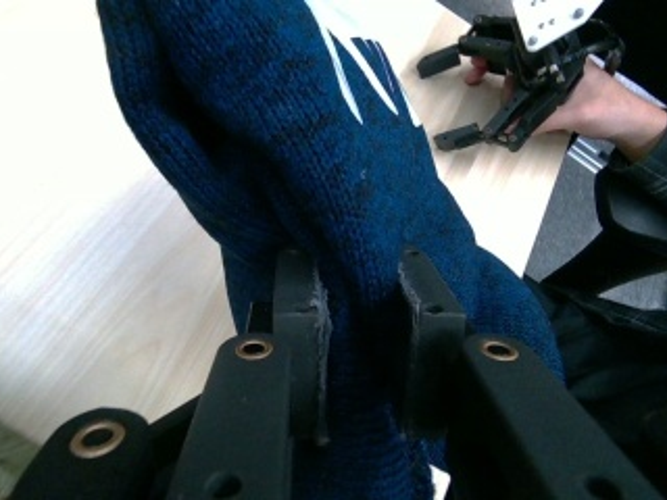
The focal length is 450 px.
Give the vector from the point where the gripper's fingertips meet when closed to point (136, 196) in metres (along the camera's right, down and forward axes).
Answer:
(-0.152, -0.048, 0.220)

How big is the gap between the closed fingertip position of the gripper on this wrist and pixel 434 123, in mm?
375

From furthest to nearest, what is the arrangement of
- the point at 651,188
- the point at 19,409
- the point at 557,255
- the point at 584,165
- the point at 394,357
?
1. the point at 584,165
2. the point at 557,255
3. the point at 651,188
4. the point at 19,409
5. the point at 394,357

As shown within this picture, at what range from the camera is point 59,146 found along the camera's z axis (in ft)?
1.074

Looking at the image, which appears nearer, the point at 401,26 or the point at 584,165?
the point at 401,26

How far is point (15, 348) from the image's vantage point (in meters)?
0.279

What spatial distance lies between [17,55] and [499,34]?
415 millimetres

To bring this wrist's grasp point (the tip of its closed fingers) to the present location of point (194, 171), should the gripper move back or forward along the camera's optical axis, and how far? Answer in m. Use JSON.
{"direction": "back", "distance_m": 0.024}

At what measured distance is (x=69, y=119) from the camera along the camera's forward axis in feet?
1.104

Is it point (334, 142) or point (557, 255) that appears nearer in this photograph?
point (334, 142)

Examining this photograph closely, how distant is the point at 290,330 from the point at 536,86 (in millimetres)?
390

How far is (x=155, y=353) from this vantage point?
0.305 metres

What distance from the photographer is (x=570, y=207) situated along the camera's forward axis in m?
1.460

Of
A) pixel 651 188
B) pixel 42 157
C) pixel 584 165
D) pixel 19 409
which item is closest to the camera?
pixel 19 409

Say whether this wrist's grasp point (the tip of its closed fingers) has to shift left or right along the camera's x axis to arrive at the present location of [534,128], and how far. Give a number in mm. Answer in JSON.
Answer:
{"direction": "right", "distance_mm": 171}

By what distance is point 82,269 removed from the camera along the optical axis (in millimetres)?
306

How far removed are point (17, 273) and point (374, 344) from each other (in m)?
0.298

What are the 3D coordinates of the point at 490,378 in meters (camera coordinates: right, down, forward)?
(0.023, 0.019, 0.066)

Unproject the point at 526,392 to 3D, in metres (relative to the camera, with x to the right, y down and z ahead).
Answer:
(0.026, 0.020, 0.063)

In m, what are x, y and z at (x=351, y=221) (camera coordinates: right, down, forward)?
(0.003, -0.005, 0.088)

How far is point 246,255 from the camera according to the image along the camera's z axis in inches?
4.37

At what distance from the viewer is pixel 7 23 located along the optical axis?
1.135 ft

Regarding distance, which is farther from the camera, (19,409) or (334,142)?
(19,409)

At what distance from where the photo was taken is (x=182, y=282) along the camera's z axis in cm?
32.5

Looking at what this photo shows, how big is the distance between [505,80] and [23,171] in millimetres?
439

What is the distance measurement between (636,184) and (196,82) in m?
0.520
